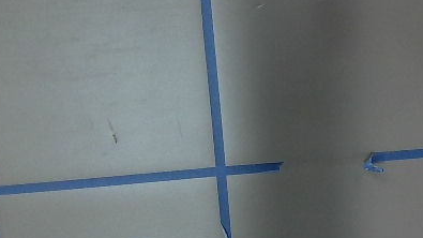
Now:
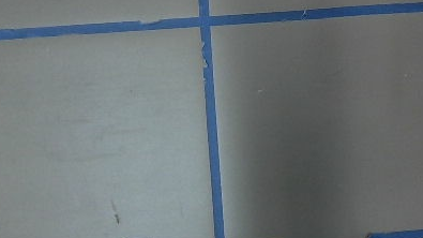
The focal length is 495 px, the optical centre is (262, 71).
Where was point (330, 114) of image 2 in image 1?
[334, 30]
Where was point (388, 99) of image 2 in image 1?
[395, 14]
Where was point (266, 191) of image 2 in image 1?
[266, 110]
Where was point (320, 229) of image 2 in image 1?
[322, 149]
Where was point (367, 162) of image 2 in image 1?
[372, 80]
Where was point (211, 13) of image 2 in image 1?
out of view
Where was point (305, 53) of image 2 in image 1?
out of view
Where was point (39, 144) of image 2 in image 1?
[29, 63]
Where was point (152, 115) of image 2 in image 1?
[146, 32]
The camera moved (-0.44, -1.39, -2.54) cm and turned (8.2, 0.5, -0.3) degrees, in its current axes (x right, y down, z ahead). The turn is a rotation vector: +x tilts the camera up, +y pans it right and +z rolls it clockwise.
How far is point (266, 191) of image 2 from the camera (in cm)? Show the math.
Match in image 1: (266, 110)
Lens distortion: small
Without the rotation = (266, 110) rotated by (-8.2, -0.5, 0.3) degrees = (261, 183)
Disparity in y = 183 − 191 = -8 px, too small to triangulate
Depth ≈ 51.5 cm
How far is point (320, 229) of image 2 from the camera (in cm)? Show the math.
Match in image 1: (322, 149)
Lens distortion: small
Without the rotation = (322, 149) rotated by (-8.2, -0.5, 0.3) degrees = (319, 224)
Disparity in y = 224 − 229 = -5 px, too small to triangulate
Depth ≈ 52.1 cm
